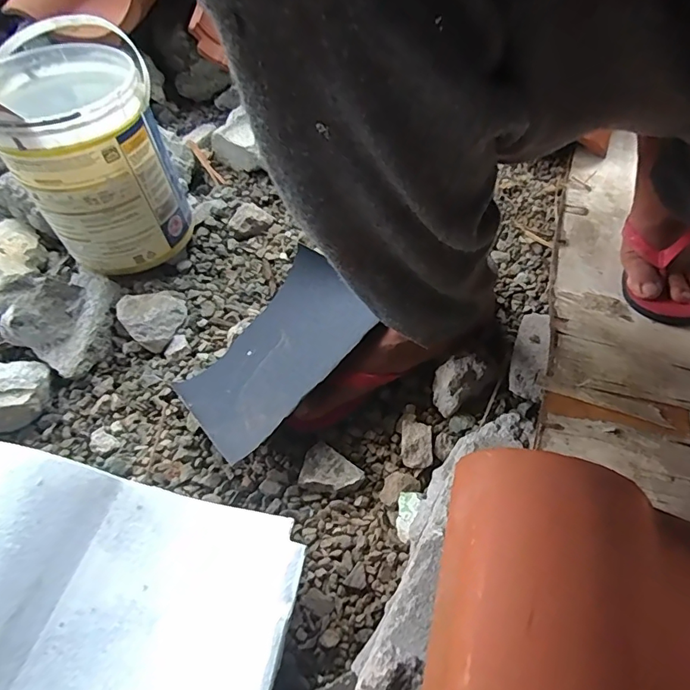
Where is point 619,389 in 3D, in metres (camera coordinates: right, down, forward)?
(0.241, 0.040, 0.399)

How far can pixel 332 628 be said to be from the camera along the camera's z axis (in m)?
0.396

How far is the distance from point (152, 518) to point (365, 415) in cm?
22.1

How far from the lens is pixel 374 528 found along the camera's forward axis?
0.445 meters

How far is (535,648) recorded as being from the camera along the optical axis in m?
0.235

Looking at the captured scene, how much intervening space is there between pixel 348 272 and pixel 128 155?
1.196 feet

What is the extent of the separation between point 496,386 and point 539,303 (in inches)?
5.41

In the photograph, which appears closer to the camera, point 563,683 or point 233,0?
point 233,0

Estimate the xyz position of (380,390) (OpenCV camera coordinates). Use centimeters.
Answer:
(4.0, 5.0, 51.2)

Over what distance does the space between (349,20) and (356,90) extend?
0.086 feet

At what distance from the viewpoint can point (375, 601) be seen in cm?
40.9

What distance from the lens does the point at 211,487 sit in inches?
19.15

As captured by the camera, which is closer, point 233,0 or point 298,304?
point 233,0

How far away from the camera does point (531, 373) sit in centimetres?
45.9

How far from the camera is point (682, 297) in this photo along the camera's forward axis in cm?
49.6

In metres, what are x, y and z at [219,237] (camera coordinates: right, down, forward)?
(-0.176, -0.153, 0.704)

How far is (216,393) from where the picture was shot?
513mm

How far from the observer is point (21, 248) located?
687mm

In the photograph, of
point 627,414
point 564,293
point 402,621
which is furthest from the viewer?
point 564,293

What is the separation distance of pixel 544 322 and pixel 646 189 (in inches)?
7.18

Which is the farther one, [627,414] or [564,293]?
[564,293]

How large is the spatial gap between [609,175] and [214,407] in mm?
615

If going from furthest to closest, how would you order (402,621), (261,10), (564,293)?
(564,293)
(402,621)
(261,10)
